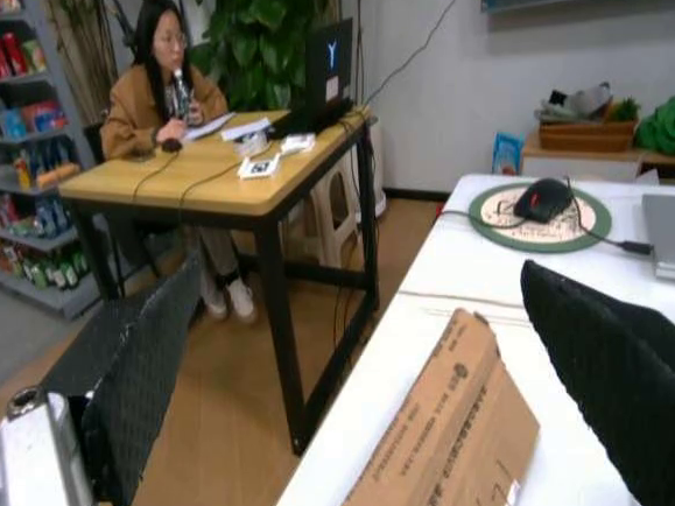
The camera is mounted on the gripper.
distance from camera to point 11,360:
1.96 metres
depth at point 99,203:
1.28 metres
which nearer point 342,212 vs point 181,187:
point 181,187
